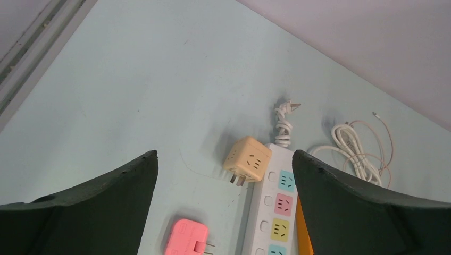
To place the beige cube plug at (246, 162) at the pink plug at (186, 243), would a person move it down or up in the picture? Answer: down
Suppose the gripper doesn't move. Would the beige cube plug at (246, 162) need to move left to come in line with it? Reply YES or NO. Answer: YES
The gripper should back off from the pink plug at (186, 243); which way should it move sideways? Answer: right
